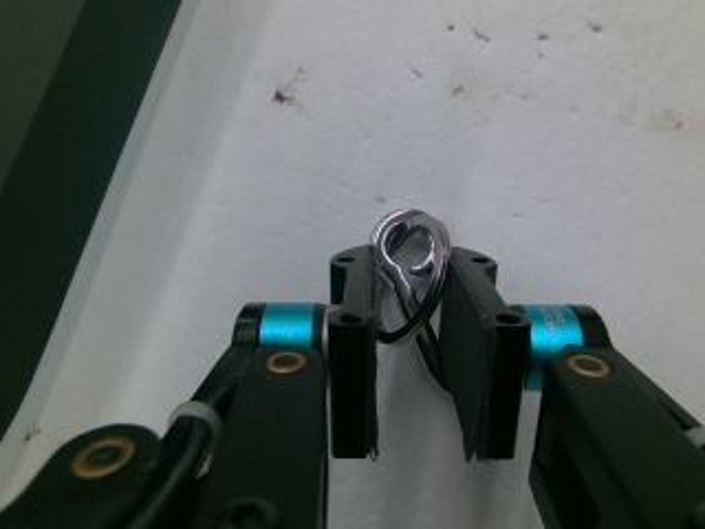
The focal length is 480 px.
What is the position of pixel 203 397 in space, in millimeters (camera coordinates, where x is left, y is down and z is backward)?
(21, 19, -68)

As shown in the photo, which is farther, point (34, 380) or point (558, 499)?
point (34, 380)

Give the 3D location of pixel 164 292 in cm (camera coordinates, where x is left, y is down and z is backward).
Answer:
(5.1, 0.7, -13.1)

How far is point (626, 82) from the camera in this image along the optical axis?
12.2 centimetres

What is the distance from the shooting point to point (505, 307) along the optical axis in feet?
0.25

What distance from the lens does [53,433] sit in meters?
0.13

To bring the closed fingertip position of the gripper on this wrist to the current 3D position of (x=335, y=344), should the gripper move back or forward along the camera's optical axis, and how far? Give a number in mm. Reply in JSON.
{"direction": "back", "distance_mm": 41}

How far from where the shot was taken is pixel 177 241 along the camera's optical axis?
5.28 inches

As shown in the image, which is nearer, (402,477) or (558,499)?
(558,499)

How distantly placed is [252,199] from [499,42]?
0.08 metres

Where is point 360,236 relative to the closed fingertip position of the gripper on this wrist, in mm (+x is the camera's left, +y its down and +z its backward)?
(10, -15, -12)

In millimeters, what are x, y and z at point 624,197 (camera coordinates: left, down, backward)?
(-67, -17, -115)

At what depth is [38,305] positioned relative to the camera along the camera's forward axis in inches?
5.03

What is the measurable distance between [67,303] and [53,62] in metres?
0.06

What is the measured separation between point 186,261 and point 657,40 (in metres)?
0.14

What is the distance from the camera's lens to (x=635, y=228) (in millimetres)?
113

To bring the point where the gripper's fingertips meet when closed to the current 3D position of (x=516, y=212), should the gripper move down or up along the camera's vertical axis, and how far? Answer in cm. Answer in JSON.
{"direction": "up", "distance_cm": 2.0}

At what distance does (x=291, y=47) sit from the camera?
0.466ft

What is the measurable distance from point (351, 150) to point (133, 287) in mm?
71

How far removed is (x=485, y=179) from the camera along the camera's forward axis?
12.3cm

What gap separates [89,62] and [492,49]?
0.352 feet

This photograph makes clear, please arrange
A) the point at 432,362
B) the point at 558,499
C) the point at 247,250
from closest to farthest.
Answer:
the point at 558,499 → the point at 432,362 → the point at 247,250

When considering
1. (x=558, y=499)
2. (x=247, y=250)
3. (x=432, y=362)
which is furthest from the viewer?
(x=247, y=250)

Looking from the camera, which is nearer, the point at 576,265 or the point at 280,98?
the point at 576,265

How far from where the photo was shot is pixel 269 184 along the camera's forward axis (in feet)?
0.44

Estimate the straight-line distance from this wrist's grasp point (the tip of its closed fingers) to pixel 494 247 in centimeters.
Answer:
2.6
